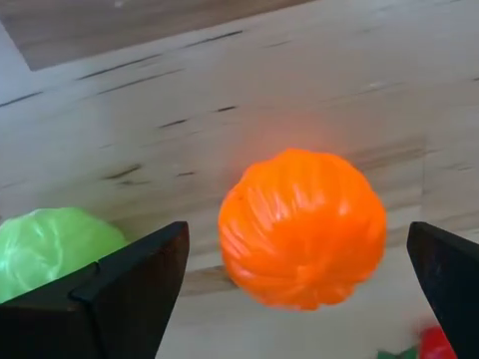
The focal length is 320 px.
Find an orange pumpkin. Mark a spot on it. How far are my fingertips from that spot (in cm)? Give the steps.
Where the fingertips would meet: at (307, 239), depth ≈ 11.0 cm
Orange pumpkin: at (301, 215), depth ≈ 8.3 cm
Forward = object depth - fingertip depth = 8.3 - 11.0 = -2.7 cm
Right of the fingertips ≈ -0.4 cm
Down from the fingertips ≈ -1.1 cm
Total distance = sqrt(forward^2 + right^2 + down^2) = sqrt((-2.7)^2 + (-0.4)^2 + (-1.1)^2) = 2.9 cm
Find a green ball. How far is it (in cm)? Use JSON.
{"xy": [51, 240], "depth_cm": 8.9}
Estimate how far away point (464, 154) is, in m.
0.116
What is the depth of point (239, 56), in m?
0.092
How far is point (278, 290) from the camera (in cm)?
9.0
